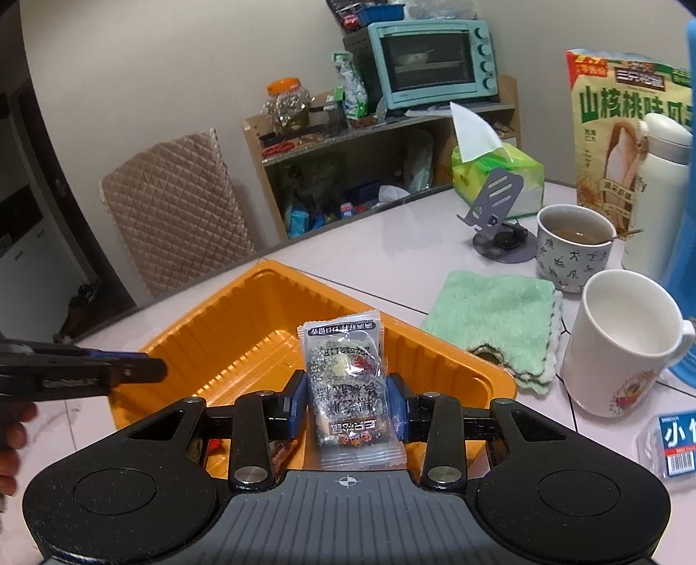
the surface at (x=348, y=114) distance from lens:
101.6 centimeters
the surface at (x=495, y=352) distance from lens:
22.9 centimeters
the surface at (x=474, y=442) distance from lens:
13.1 centimeters
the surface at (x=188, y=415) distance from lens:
7.5 centimeters
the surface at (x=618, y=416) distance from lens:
17.7 centimeters
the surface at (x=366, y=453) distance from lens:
11.6 centimeters
